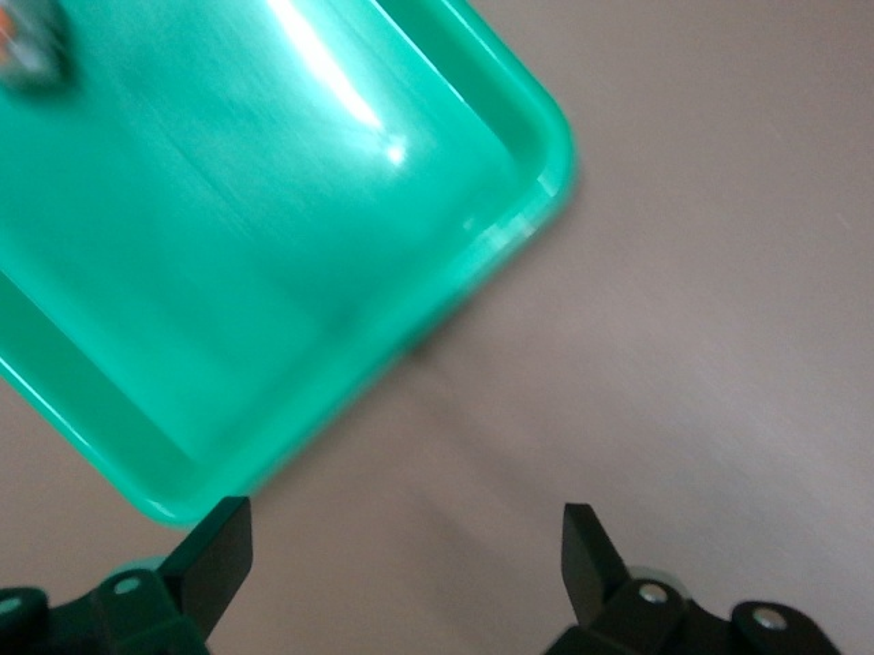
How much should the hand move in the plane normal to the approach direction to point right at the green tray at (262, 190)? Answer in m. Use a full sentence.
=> The in-plane displacement from the gripper axis to the green tray at (262, 190) amounts to 0.069 m left and 0.119 m up.
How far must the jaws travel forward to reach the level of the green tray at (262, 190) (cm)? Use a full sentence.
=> Measured along the approach axis, the fingertips are short of the green tray at (262, 190) by 8.0 cm.
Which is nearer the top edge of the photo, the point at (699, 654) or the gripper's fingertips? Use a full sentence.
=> The gripper's fingertips are nearer the top of the photo than the point at (699, 654).
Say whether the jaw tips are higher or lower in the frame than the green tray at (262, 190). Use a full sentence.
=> In the frame, the jaw tips appear lower than the green tray at (262, 190).
